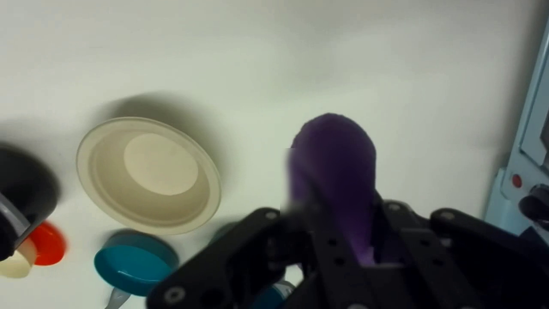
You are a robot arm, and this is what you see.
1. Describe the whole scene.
A white surface is seen from above, with an empty cream bowl on the left and a dark rounded object, a red item and a teal cup or bowl around it. Black gripper parts fill the bottom of the view, with a blurry purple object between or just beyond them. Part of a light blue object with dark and red details is at the right edge.
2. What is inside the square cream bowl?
The cream bowl is round rather than square, and it looks empty.
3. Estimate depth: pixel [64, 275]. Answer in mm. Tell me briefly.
Somewhere near 512 mm.
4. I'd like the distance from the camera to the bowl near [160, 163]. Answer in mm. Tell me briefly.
Looks like 374 mm.
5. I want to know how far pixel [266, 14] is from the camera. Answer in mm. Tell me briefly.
Approximately 281 mm.
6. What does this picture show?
A black gripper is over a white surface with a blurry purple object at its jaws, and a cream bowl and several colourful items are nearby.
